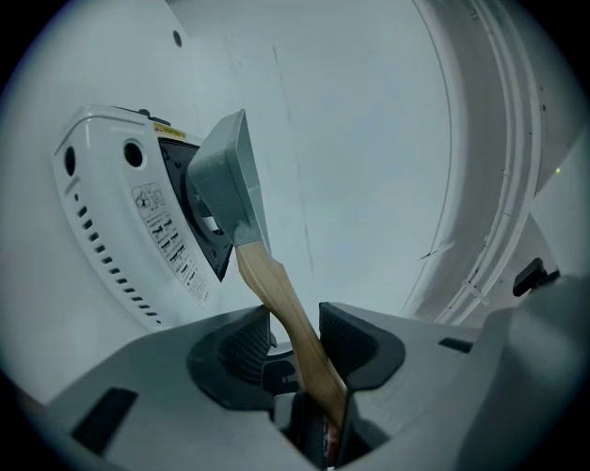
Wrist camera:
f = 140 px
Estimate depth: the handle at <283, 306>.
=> 3.4 in or so.
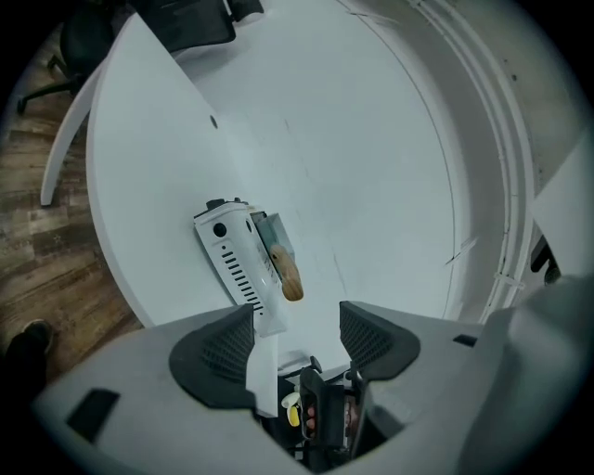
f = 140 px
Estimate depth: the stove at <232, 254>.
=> 8.6 in or so.
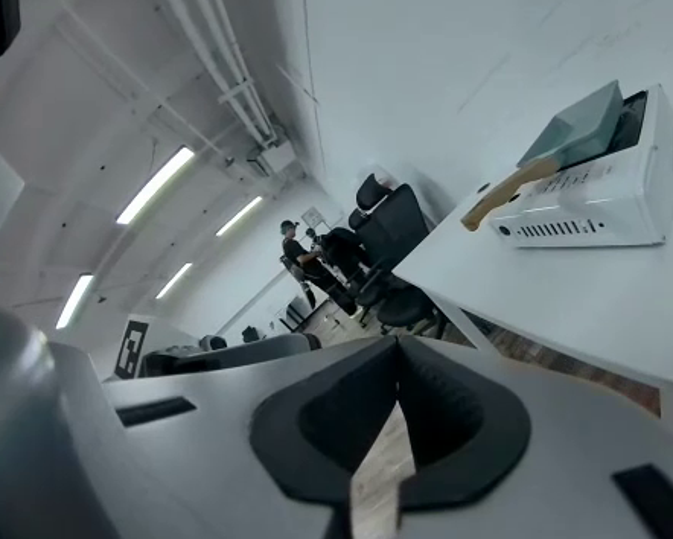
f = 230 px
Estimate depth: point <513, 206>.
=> 10.8 in or so.
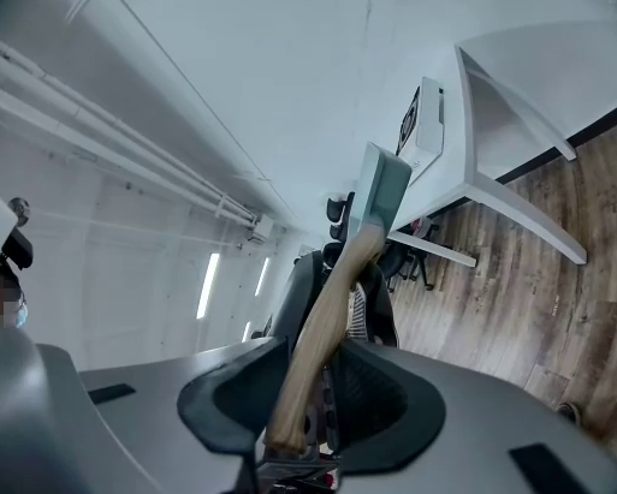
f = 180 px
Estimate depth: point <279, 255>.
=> 194.6 in or so.
